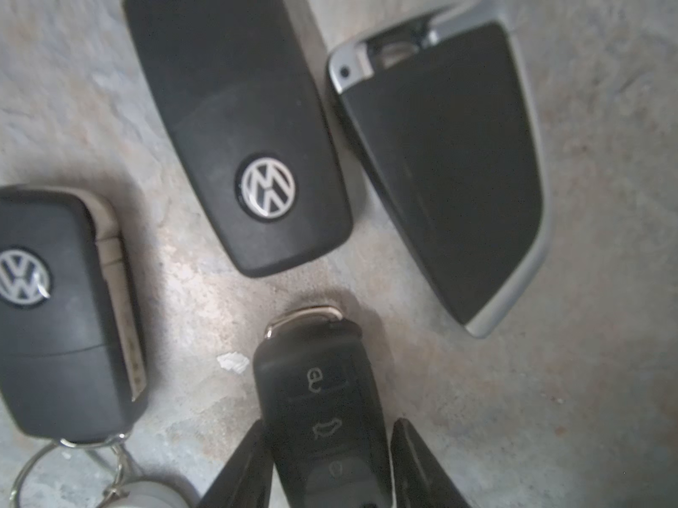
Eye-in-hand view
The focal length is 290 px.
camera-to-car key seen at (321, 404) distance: 80 mm.
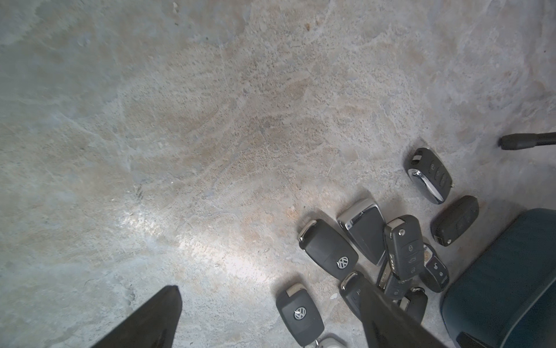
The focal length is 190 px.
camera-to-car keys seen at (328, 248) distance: 176 mm.
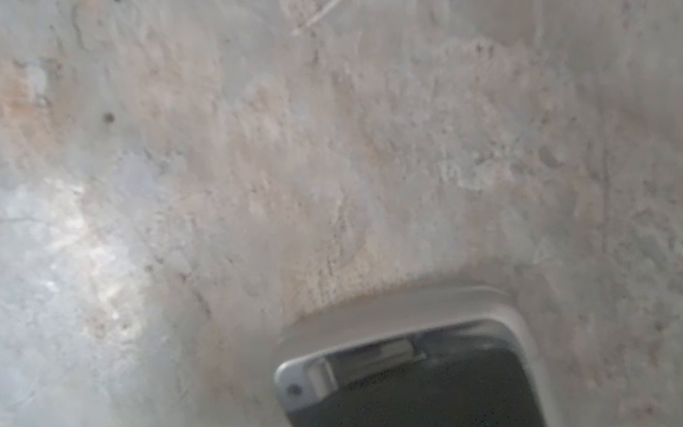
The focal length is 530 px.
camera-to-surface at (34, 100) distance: 92 mm.
